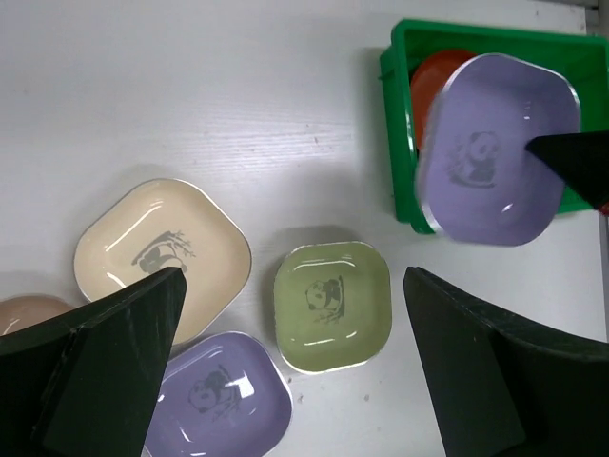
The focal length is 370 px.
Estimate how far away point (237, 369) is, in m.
0.410
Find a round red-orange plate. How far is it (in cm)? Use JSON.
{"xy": [436, 69], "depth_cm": 48.5}
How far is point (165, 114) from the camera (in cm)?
38.3
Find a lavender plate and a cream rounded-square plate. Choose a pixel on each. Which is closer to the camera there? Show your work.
Lavender plate: pixel (487, 192), depth ~ 32.7 cm
Cream rounded-square plate: pixel (166, 224), depth ~ 38.4 cm
Depths: 32.7 < 38.4
Closer: lavender plate
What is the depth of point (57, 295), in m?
0.352
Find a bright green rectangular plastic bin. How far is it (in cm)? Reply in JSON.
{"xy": [578, 56], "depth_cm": 55.4}
